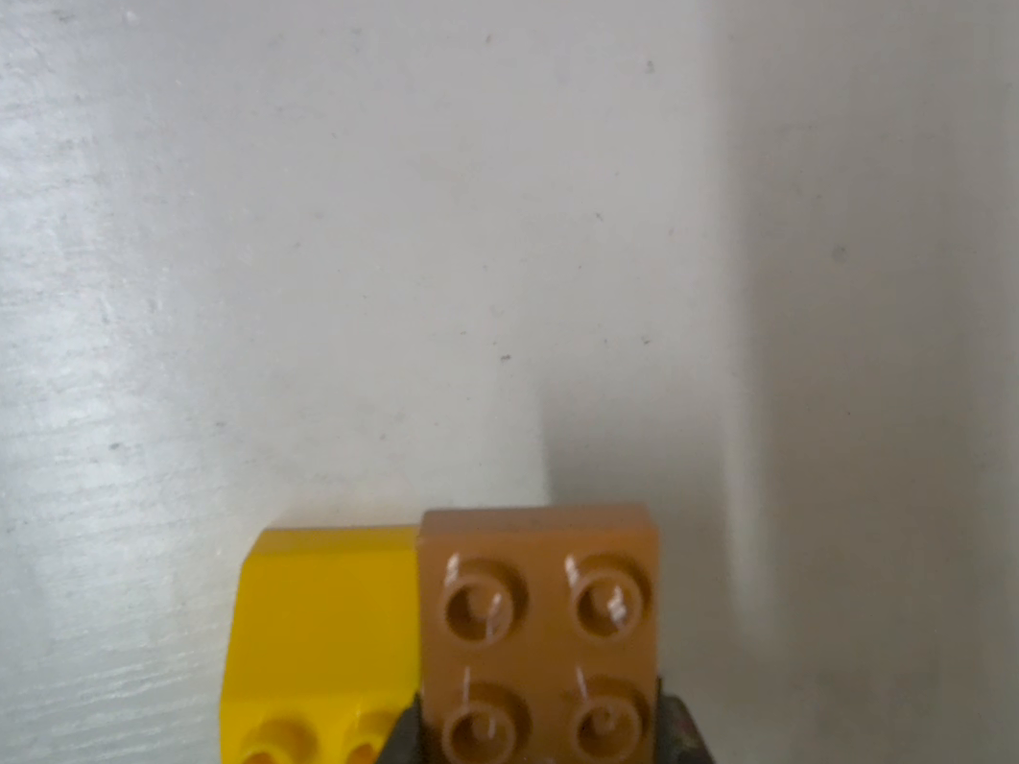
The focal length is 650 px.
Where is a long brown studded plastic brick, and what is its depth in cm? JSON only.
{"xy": [534, 583], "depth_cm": 8.6}
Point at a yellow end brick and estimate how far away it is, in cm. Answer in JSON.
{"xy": [323, 670], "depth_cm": 10.7}
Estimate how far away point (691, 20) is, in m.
0.131
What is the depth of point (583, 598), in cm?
8.6
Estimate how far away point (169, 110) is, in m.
0.114
